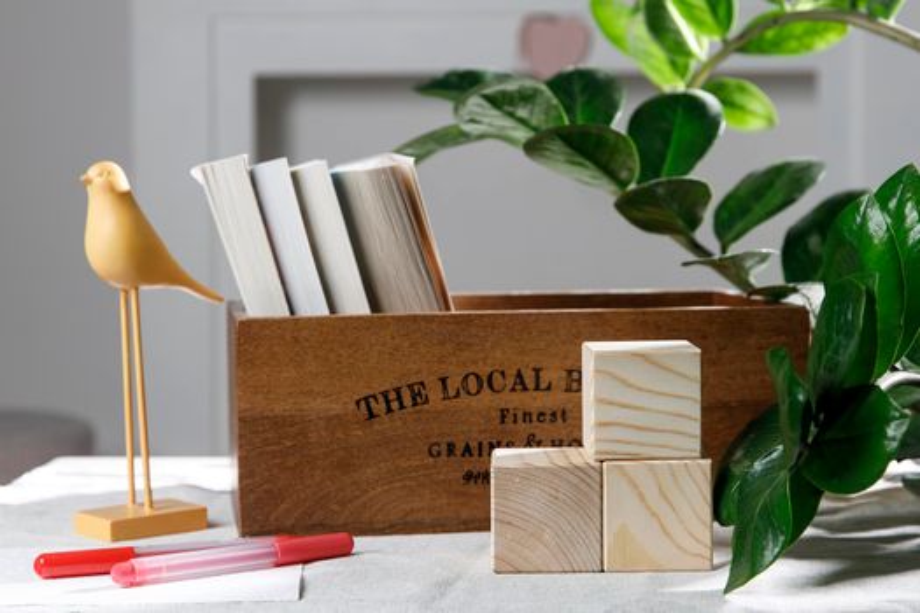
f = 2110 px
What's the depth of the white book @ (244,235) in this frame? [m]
About 1.066 meters from the camera.
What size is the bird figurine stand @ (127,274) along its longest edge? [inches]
7.3 inches or so.
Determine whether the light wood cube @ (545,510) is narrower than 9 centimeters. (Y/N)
Y.
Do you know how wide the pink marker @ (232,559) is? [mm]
Something like 11 millimeters.
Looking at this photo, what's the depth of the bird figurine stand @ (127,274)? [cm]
105.3 centimeters, roughly.
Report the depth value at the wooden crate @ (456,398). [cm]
It's roughly 105.4 centimeters from the lens.
